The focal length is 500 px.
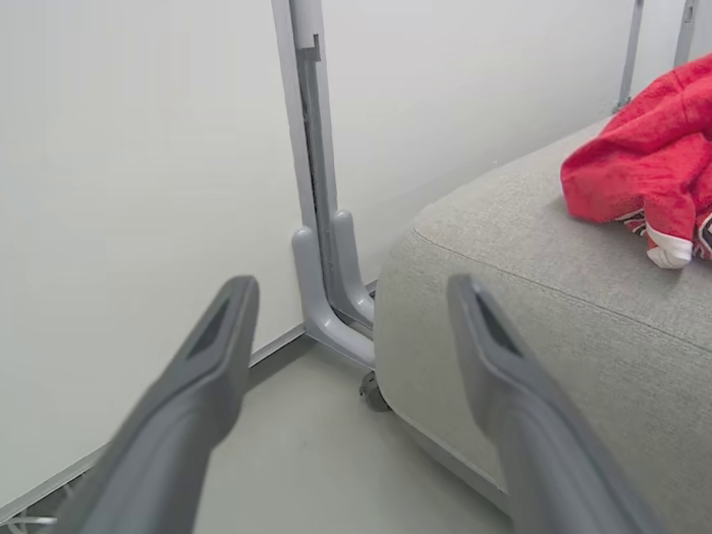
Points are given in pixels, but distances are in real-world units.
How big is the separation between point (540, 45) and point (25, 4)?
94.3cm

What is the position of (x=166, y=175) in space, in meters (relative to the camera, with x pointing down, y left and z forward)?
(-0.106, 0.218, 0.582)

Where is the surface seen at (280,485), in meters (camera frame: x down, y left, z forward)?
(0.284, 0.096, 0.658)

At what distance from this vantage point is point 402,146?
2.789 ft

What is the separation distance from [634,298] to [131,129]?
508mm

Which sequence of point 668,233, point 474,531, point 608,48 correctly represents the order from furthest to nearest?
1. point 608,48
2. point 474,531
3. point 668,233

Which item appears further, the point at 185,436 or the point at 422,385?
the point at 422,385

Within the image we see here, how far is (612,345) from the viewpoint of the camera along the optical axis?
353mm

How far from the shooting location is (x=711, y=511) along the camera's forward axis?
0.319 m

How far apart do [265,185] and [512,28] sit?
0.622 m

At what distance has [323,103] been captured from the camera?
702mm

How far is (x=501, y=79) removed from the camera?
0.984 meters

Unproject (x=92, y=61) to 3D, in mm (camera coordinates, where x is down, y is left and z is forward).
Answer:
(-204, 261, 491)

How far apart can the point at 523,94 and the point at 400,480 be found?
0.824 metres

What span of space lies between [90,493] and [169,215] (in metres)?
0.577

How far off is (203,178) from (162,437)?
1.911 feet

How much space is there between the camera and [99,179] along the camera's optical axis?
0.533 m

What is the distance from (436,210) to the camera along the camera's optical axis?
1.782 ft

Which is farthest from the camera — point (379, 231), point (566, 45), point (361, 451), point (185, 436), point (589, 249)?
point (566, 45)

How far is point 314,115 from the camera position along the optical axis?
703mm

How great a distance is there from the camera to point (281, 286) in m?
0.765

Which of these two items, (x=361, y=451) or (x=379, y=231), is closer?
(x=361, y=451)

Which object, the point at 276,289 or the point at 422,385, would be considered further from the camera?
the point at 276,289
